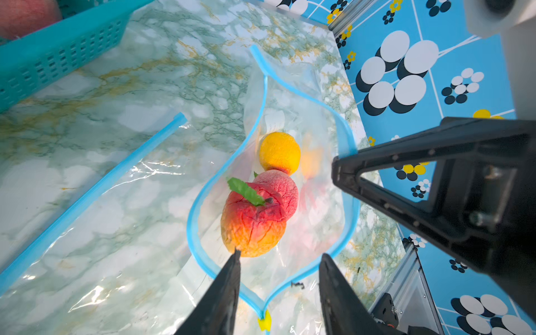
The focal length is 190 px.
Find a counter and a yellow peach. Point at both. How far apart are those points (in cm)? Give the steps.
Counter: at (139, 87), depth: about 26.4 cm
Yellow peach: at (280, 152), depth: about 26.5 cm
Difference in the image plane: about 21.7 cm
Depth difference = 26.5 - 26.4 = 0.1 cm
Distance = sqrt(difference in the image plane^2 + depth difference^2) = sqrt(21.7^2 + 0.1^2) = 21.7 cm
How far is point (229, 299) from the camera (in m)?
0.076
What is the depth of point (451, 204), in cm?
9.6
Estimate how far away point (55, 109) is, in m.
0.210
